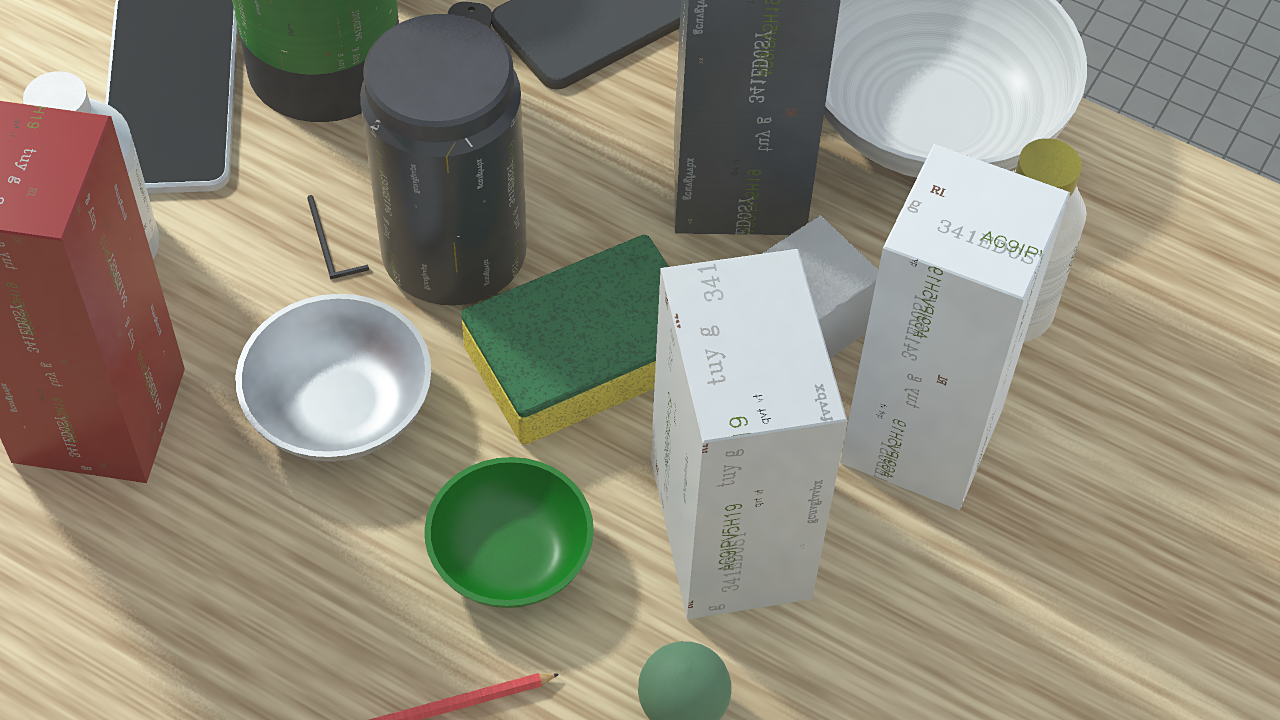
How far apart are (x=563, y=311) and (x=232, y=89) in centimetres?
25.2

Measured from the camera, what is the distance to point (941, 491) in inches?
40.44

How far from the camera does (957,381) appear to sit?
37.37 inches

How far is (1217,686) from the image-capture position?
3.232ft

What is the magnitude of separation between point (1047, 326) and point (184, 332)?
44.9cm

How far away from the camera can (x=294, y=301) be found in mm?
1095

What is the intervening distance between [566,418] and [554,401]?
0.022 m

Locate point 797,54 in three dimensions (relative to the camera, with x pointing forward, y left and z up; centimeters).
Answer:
(100.5, -7.6, 14.7)

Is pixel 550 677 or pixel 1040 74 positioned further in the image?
pixel 1040 74

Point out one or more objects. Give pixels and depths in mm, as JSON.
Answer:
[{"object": "bowl", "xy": [952, 78], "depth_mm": 1185}, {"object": "box", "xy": [949, 322], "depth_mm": 917}]

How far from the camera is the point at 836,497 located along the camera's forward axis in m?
1.037

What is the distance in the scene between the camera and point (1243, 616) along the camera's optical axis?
1.006 meters

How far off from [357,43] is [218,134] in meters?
0.095

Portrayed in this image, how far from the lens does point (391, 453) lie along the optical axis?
1045 mm

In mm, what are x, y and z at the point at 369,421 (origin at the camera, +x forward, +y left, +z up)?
(1051, 136, -31)

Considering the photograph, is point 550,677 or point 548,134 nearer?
point 550,677

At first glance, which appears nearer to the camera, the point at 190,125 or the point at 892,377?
the point at 892,377

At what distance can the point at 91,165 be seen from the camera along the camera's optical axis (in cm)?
88.8
